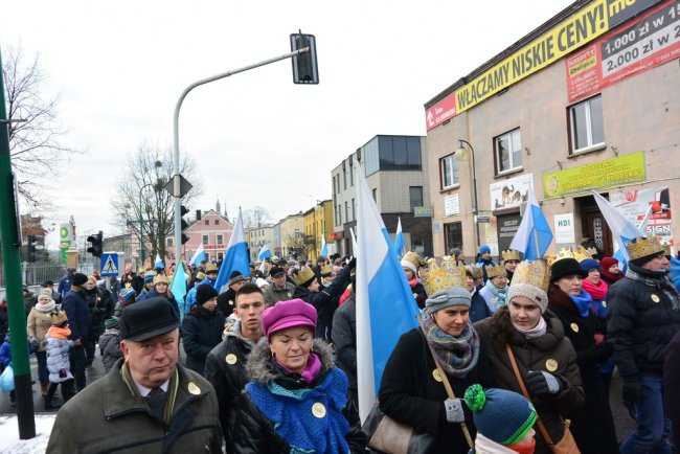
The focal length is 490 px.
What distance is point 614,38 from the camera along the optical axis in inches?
508

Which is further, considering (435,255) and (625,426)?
(435,255)

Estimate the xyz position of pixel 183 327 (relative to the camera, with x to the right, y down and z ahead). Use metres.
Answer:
(-1.64, 1.06, 5.12)

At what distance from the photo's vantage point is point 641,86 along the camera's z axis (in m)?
12.1

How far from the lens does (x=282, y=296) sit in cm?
701

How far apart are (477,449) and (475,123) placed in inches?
752

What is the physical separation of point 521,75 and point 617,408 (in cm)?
1319

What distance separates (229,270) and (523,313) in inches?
240

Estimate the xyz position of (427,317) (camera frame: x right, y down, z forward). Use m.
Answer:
(0.53, 0.55, 2.97)

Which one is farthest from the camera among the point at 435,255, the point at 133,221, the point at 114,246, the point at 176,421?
the point at 114,246

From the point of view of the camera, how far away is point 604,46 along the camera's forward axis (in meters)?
13.2

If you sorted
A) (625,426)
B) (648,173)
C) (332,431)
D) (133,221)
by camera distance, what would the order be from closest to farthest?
1. (332,431)
2. (625,426)
3. (648,173)
4. (133,221)

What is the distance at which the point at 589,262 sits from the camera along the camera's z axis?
19.0ft

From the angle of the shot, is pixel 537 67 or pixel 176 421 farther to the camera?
pixel 537 67

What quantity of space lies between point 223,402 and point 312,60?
782 cm

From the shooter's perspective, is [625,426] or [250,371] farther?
[625,426]

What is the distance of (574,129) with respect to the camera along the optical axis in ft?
48.6

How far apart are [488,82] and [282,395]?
59.7 ft

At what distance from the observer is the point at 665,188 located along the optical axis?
1154 cm

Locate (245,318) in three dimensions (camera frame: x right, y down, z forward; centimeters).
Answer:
(-68, 66, 352)

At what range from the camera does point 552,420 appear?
297 centimetres

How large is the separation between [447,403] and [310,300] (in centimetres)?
388

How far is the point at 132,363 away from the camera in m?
2.16
